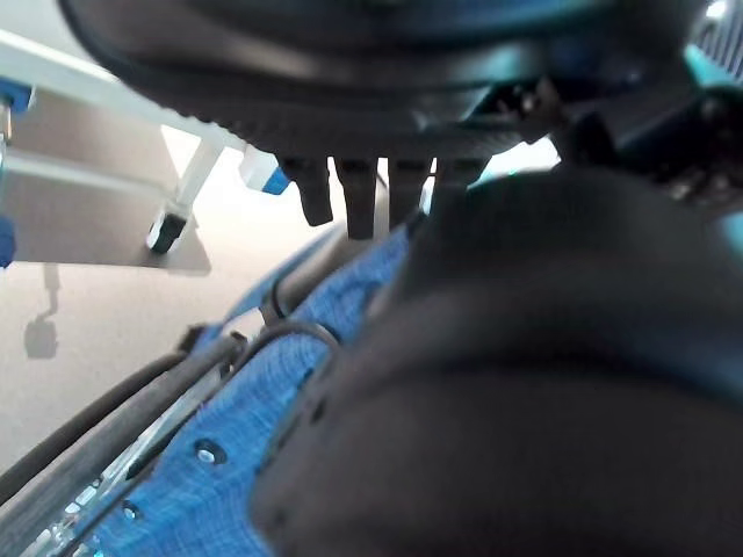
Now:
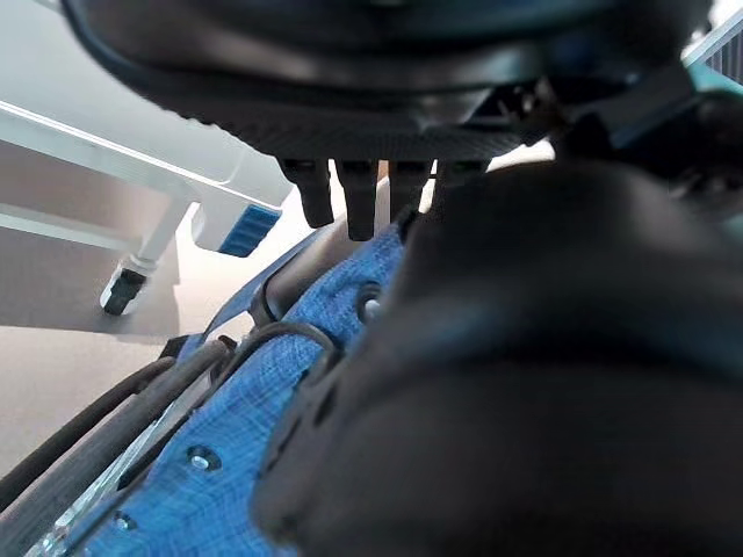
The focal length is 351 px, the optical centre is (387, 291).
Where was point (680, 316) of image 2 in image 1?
on the gripper
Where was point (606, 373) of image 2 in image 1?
on the gripper
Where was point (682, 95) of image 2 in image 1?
on the gripper
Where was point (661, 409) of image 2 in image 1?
on the gripper
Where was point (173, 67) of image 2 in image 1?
on the gripper
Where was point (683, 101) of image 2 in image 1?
on the gripper
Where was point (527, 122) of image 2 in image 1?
on the gripper
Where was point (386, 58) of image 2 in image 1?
on the gripper
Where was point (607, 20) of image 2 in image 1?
on the gripper
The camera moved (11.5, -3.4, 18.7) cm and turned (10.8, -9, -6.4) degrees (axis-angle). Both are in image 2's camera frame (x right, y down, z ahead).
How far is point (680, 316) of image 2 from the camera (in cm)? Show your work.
Same point in image 1: it moves with the camera, so can't triangulate
Depth ≈ 4.6 cm
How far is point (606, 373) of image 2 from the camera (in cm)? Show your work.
Same point in image 1: it moves with the camera, so can't triangulate
Depth ≈ 4.5 cm
